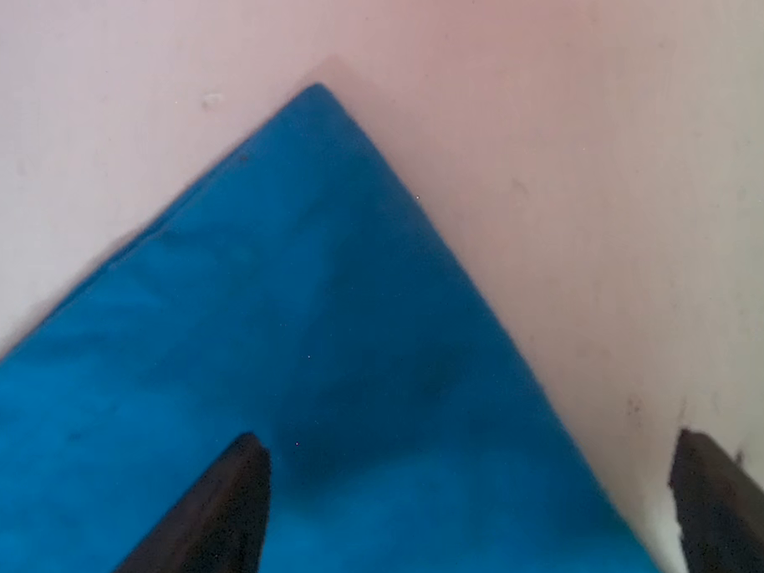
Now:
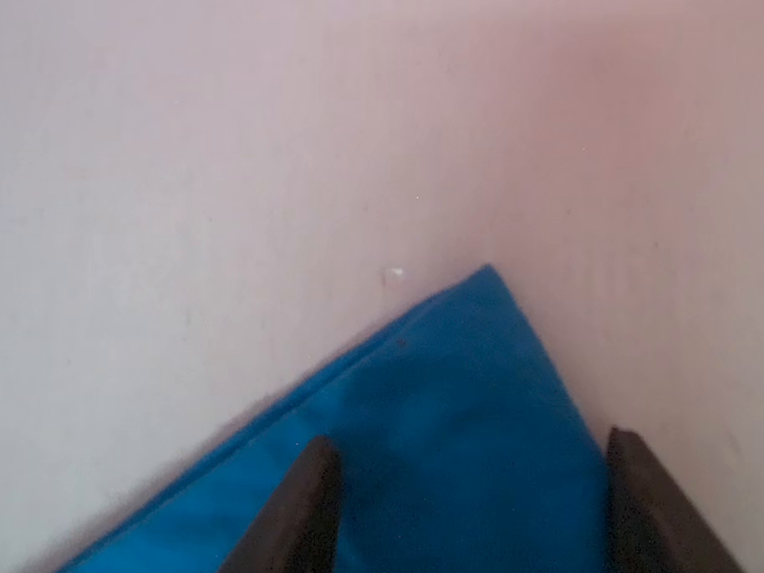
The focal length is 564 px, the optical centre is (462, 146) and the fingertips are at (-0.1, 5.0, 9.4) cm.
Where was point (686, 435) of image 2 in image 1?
[484, 187]
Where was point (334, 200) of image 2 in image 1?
[152, 42]
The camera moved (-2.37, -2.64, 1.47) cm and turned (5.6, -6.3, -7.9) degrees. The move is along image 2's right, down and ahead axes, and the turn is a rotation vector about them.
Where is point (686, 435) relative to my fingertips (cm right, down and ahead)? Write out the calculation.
In image 1: (484, 187)
Lens distortion: small
Corrected for the turn = (484, 187) rotated by (-5.6, 6.3, 7.9) degrees = (537, 251)
Shift in y = 251 - 435 = -184 px
Pixels from centre = 251 - 146 = 105 px
Depth = (focal length · move down - pixels from centre · move ahead) / shift = (564 · (-2.64) - 105 · 1.47) / (-184) = (-1488.96 - 154.35) / (-184) = -1643.31 / (-184) = 8.9 cm
Right of the camera ≈ 3.6 cm
Down from the camera ≈ 4.3 cm
From the fingertips = (right, down, depth) - fingertips = (3.6, 4.3, 8.9) - (-0.1, 5.0, 9.4) = (3.7, -0.7, -0.5) cm
Would the fingertips close on that exact spot? maybe
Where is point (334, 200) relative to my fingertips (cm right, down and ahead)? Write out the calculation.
In image 1: (152, 42)
Lens distortion: small, but non-square pixels can throw off triangulation
Estimated depth ≈ 11.2 cm
Right of the camera = (x - centre x) · depth / focal length = (334 - 462) · 11.2 / 564 = -2.5 cm
Down from the camera = (y - centre y) · depth / focal length = (200 - 146) · 11.2 / 564 = 1.1 cm
From the fingertips = (right, down, depth) - fingertips = (-2.5, 1.1, 11.2) - (-0.1, 5.0, 9.4) = (-2.4, -3.9, 1.8) cm
Would the fingertips close on that exact spot? no
